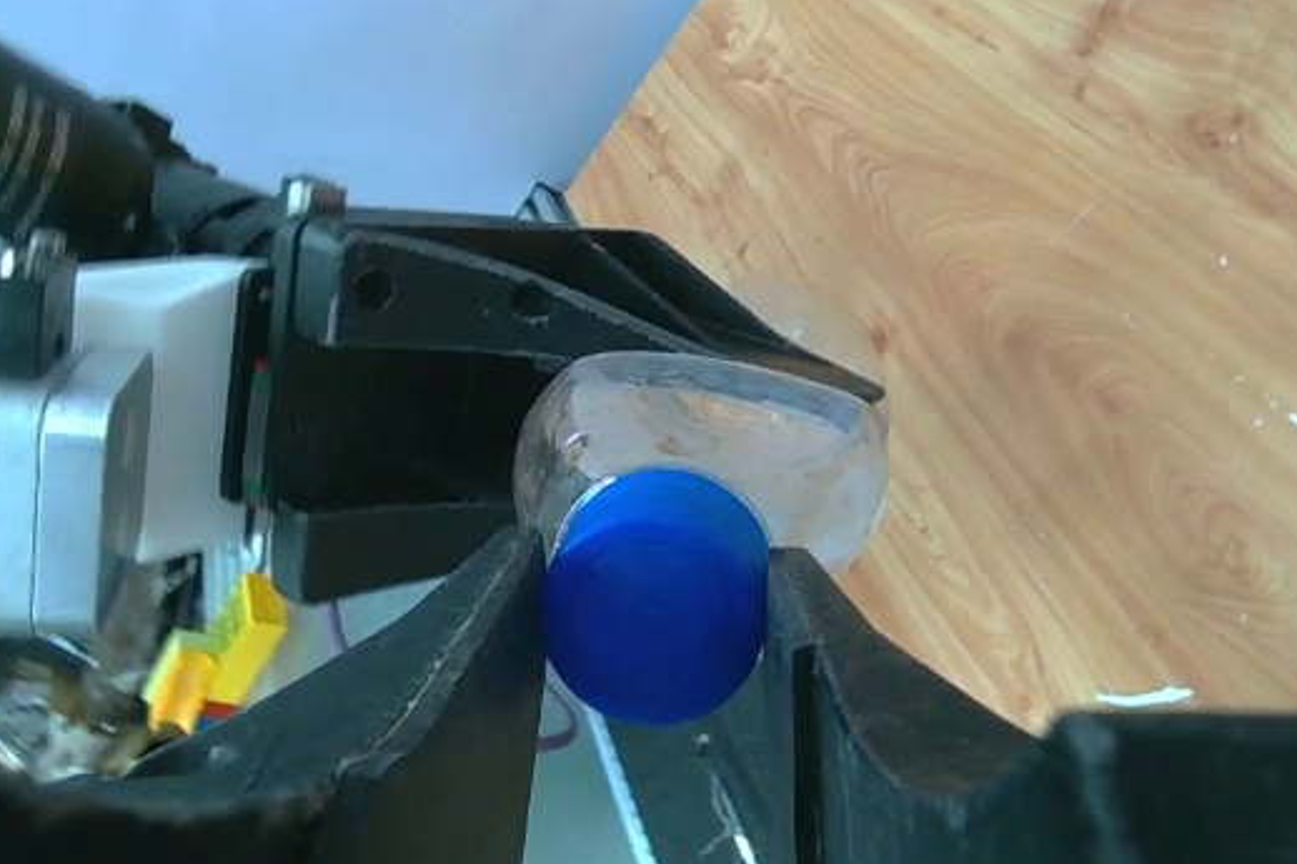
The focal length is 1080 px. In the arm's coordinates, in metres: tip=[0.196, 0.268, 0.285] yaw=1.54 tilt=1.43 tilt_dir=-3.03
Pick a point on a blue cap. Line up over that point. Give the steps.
Blue cap: at (659, 557)
Where the gripper would land: (654, 556)
Gap right in the picture: about 0.010 m
Gap up in the picture: about -0.005 m
Picture right, in the arm's axes = (cos(yaw), sin(yaw)) = (cos(1.54), sin(1.54)) = (0.031, 1.000)
Picture up, in the arm's axes = (-sin(yaw), cos(yaw)) = (-1.000, 0.031)
Move = gap right * picture right + gap up * picture up = 0.010 * (0.031, 1.000) + (-0.005) * (-1.000, 0.031) = (0.005, 0.010) m
New position = tip + move = (0.196, 0.268) + (0.005, 0.010) = (0.201, 0.278) m
Distance to move = sqrt(0.005^2 + 0.010^2) = 0.011 m
Lined up already (within 0.02 m)? 0.011 < 0.02, so yes
